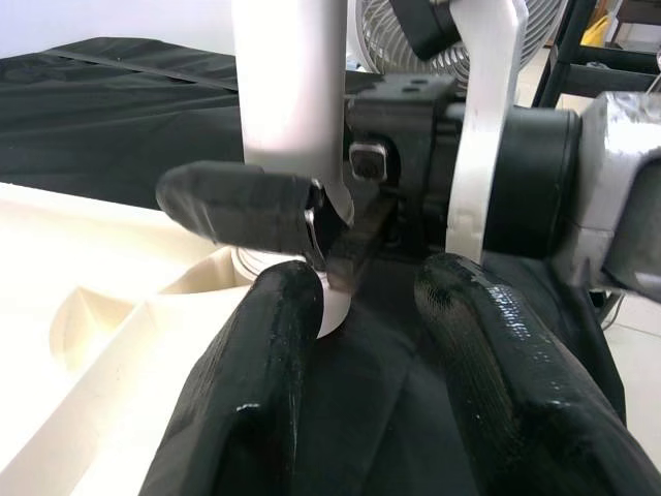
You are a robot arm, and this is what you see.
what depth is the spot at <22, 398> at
16.2 centimeters.
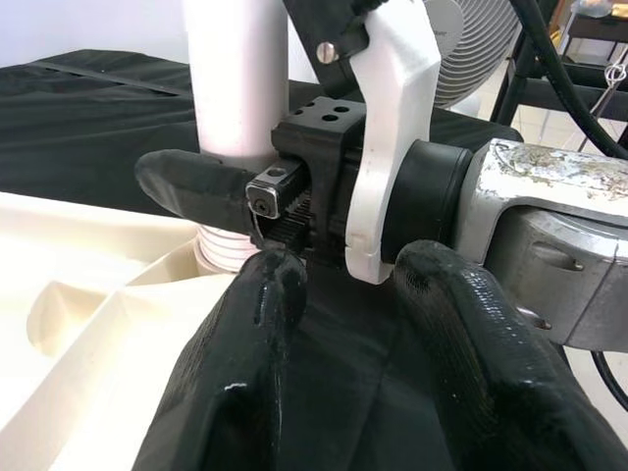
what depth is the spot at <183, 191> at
14.4 centimeters.
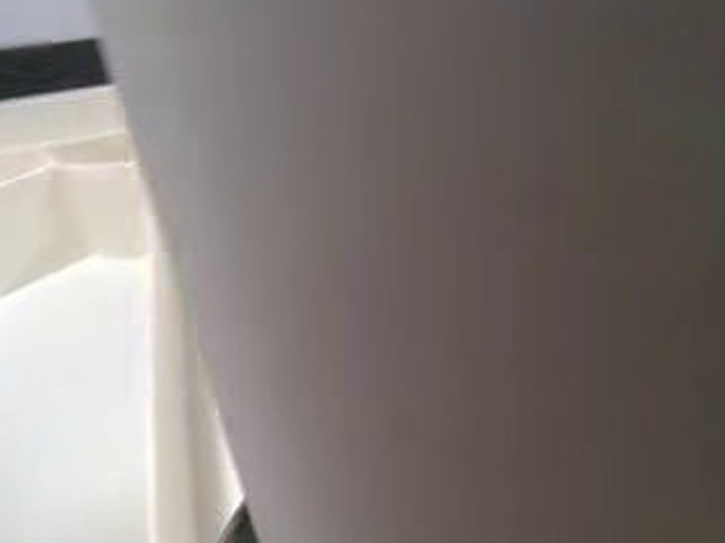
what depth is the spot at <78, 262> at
33.2 centimeters.
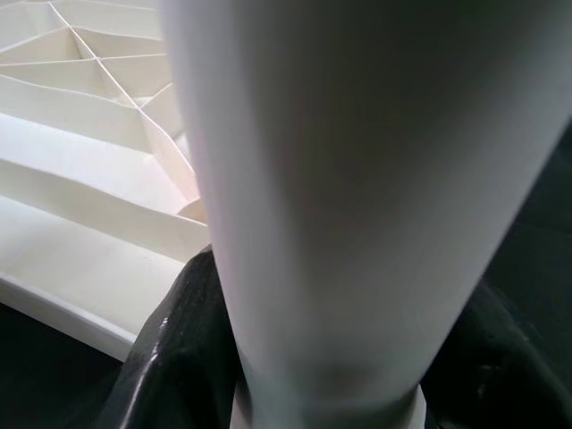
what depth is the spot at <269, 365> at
5.9 centimeters.
